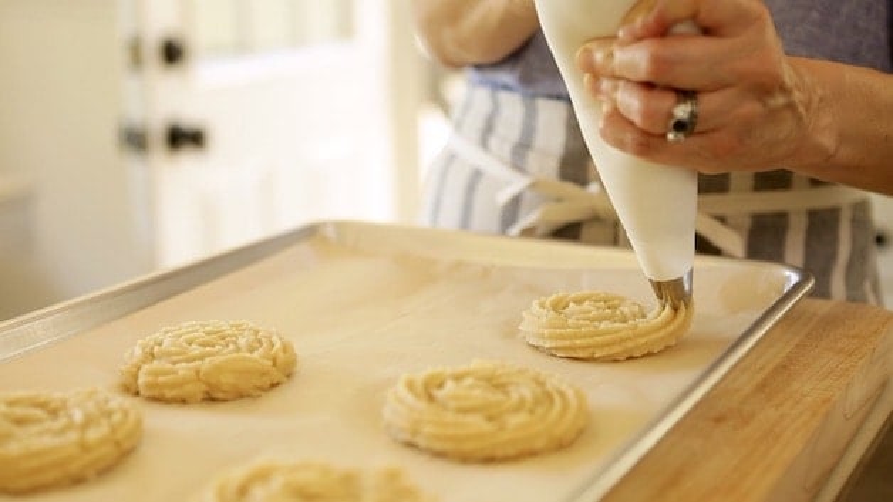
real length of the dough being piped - 0.079 m
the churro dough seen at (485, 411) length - 0.086 m
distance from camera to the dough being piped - 0.823 m
